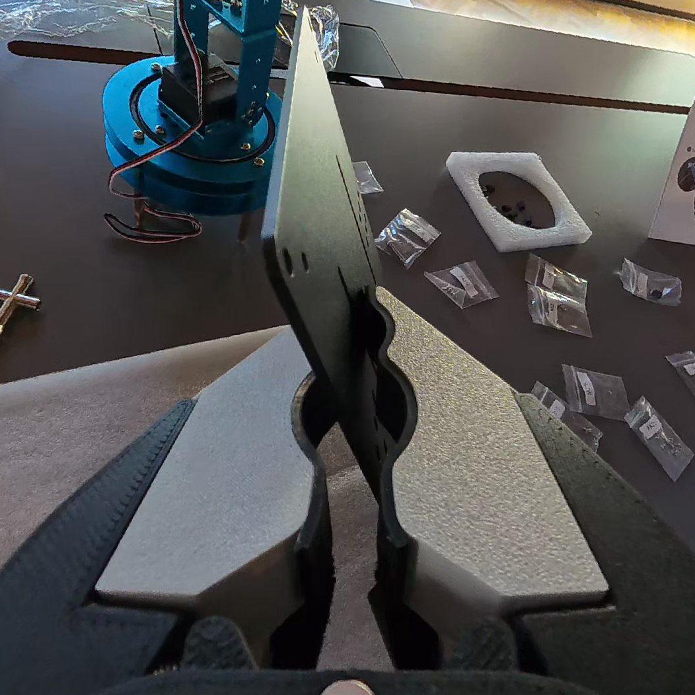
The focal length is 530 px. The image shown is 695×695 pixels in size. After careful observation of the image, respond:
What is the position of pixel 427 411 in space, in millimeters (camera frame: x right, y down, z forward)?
(14, 11, 92)

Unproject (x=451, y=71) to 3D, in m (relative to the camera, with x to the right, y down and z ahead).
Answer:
(0.125, -0.329, 0.629)

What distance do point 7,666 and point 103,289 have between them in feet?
1.035

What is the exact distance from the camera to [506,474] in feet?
0.260

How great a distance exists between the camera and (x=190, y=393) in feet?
1.058

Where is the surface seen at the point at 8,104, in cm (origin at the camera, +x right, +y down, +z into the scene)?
(-24.8, -17.8, 39.7)

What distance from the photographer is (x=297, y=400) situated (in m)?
0.096

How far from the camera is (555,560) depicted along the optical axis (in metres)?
0.067

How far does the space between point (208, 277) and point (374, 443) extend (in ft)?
0.903

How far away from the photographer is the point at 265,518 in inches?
2.93

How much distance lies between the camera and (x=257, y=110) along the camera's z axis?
0.335 meters

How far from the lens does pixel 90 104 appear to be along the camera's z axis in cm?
42.1

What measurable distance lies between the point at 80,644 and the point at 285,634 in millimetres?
232

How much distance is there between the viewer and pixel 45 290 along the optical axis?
0.330 meters

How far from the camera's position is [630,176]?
24.73 inches
